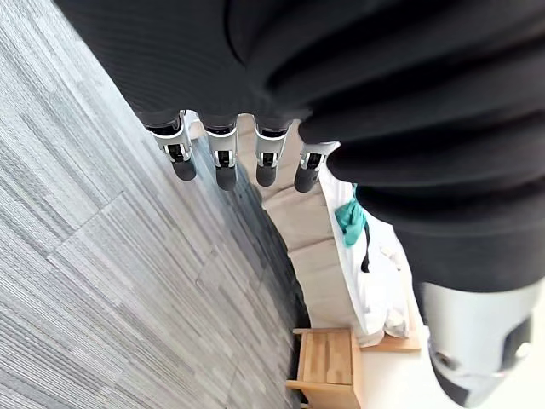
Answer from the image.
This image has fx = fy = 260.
Q: Estimate how far from the lens the spot at pixel (278, 203) is. I need it in centimeters. No need to be exact.
A: 135 cm
Q: Which one is less deep in the scene, the spot at pixel (48, 251) or the spot at pixel (311, 244)?
A: the spot at pixel (48, 251)
Q: Check: the spot at pixel (103, 107) nearer than 120 cm to camera? Write 1 for yes and 0 for no.
A: 1
